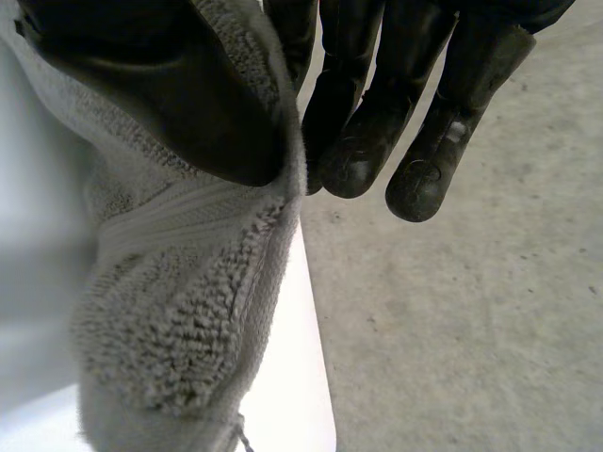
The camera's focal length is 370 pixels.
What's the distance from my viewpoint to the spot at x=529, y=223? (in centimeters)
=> 57.1 centimeters
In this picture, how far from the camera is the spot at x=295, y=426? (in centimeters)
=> 58.3 centimeters
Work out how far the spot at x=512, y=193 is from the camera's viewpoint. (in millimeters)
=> 584 millimeters
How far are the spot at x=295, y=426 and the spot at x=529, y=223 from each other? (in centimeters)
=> 48.5 centimeters
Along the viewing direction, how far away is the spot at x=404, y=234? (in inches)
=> 25.8 inches
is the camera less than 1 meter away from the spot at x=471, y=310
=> yes
